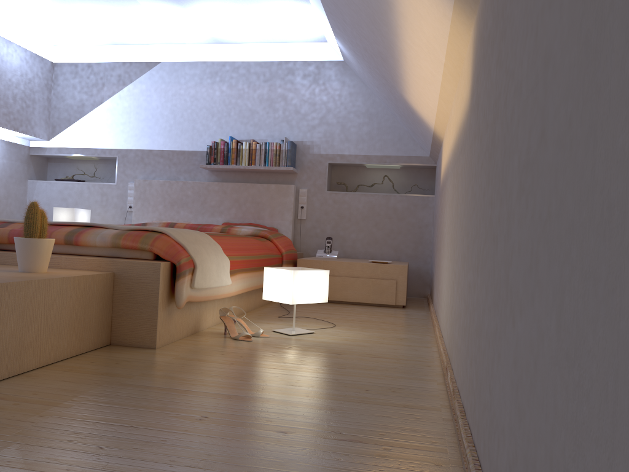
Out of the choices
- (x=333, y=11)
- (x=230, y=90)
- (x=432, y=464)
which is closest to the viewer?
(x=432, y=464)

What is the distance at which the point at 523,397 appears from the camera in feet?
2.41

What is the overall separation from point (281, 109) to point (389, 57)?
2.10 m

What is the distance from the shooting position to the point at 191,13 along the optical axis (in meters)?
4.70

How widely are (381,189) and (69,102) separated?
3387 mm

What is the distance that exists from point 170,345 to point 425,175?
11.8 ft

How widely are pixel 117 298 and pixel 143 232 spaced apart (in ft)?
1.11

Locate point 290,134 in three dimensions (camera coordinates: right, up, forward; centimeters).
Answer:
(-24, 99, 528)

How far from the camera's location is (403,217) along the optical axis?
507 centimetres

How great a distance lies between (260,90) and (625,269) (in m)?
5.20

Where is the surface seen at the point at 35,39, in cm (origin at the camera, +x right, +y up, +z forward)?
(-281, 197, 548)

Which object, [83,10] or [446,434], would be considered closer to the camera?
[446,434]

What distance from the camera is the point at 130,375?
1835mm

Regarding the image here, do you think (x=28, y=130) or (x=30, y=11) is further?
(x=28, y=130)

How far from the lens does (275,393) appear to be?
1715 millimetres

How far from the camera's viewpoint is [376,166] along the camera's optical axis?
5225 mm

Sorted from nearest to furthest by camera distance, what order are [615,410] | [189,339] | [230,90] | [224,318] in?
1. [615,410]
2. [189,339]
3. [224,318]
4. [230,90]

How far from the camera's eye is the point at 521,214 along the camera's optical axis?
2.69 feet

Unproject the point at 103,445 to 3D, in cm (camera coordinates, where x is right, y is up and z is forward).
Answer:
(-48, -47, 123)

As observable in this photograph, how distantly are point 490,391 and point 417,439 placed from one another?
16.1 inches

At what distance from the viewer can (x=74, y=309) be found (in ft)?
6.69

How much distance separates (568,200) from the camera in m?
0.57
